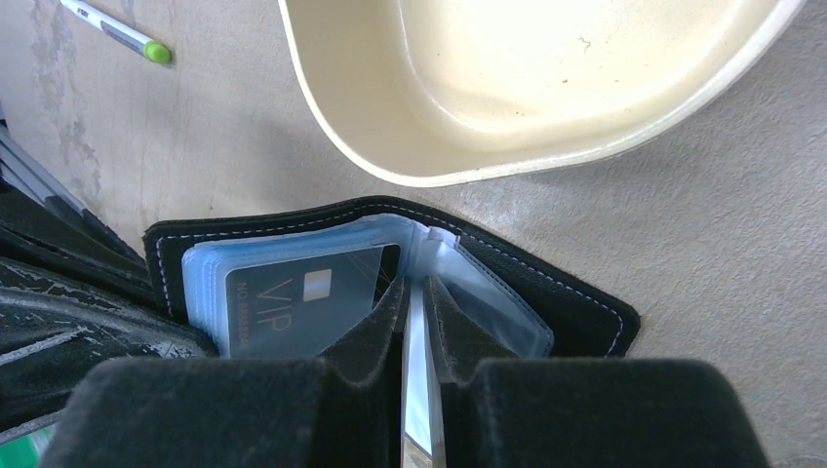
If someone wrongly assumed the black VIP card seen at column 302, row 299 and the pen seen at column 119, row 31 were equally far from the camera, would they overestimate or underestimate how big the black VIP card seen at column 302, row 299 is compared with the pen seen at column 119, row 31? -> overestimate
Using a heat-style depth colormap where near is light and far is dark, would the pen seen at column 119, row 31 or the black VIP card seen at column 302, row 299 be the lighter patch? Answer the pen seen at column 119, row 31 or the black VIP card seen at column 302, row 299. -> the black VIP card
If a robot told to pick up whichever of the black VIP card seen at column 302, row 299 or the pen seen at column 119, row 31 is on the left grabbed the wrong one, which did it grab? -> the black VIP card
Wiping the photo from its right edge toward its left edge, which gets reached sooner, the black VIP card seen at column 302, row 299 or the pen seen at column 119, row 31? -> the black VIP card
